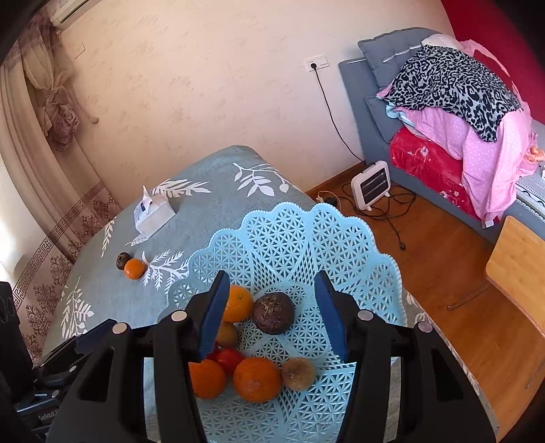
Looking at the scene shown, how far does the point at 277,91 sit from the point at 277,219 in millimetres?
1198

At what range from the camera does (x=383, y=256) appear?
0.399ft

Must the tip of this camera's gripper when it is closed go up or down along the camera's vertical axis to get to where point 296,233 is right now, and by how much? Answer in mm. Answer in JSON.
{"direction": "up", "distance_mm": 26}

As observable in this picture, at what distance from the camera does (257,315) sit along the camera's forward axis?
16.8 cm

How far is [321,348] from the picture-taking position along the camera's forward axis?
0.146m

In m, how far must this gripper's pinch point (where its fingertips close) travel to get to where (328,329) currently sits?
0.052

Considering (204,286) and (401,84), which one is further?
(401,84)

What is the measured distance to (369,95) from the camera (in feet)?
3.652

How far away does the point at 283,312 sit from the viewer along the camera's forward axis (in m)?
0.163

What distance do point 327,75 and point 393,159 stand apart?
0.714 meters

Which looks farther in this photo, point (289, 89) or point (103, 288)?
point (289, 89)

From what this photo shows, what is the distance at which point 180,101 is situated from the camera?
95.9 centimetres

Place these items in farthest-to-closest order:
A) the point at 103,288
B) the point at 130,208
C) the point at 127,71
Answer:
1. the point at 127,71
2. the point at 130,208
3. the point at 103,288

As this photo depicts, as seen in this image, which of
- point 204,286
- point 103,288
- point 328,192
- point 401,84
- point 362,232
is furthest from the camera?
point 328,192

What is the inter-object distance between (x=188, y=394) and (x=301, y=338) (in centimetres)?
13.7

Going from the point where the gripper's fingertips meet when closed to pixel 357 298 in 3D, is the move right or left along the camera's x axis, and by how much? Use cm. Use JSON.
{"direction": "right", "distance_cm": 6.6}

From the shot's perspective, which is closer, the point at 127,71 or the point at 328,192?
the point at 127,71

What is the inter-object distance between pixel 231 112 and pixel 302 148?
53.4cm

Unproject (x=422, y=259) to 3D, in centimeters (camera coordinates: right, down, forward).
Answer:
(78.0, 18.3, 85.3)

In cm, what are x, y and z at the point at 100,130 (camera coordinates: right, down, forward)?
(-100.3, -55.1, 84.4)

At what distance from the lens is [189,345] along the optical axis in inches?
2.52

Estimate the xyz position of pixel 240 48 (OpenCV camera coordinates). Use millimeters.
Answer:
(-171, -1021, 900)

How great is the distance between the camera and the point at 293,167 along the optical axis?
4.558ft

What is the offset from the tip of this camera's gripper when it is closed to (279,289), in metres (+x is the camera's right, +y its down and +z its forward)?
(0.008, 0.030, 0.077)

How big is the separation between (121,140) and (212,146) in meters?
0.576

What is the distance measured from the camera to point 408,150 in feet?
3.298

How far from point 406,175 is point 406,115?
0.391 meters
